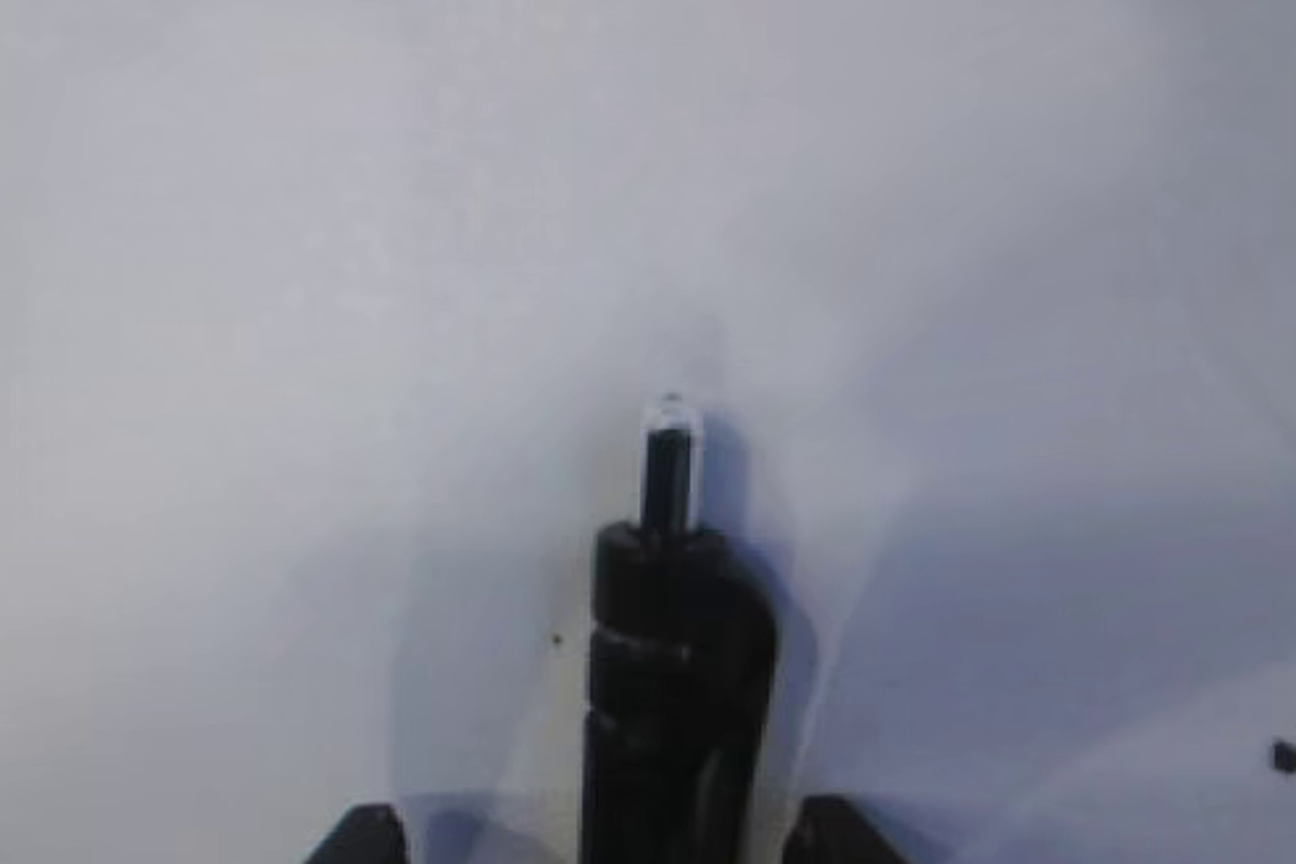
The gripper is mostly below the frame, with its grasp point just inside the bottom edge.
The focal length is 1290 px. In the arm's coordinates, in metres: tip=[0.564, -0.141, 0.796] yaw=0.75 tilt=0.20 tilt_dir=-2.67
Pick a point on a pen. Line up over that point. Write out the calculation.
Pen: at (651, 857)
Going straight down, the gripper lands at: (589, 840)
Error right in the picture ~ 0.007 m
Error up in the picture ~ 0.003 m
Picture right, in the arm's axes = (cos(yaw), sin(yaw)) = (cos(0.75), sin(0.75)) = (0.732, 0.682)
Picture up, in the arm's axes = (-sin(yaw), cos(yaw)) = (-0.682, 0.732)
Move = error right * picture right + error up * picture up = 0.007 * (0.732, 0.682) + 0.003 * (-0.682, 0.732) = (0.003, 0.007) m
New position = tip + move = (0.564, -0.141) + (0.003, 0.007) = (0.567, -0.134) m
Length of the move = sqrt(0.003**2 + 0.007**2) = 0.008 m
Lined up before moving (within 0.02 m)? 0.008 < 0.02, so yes
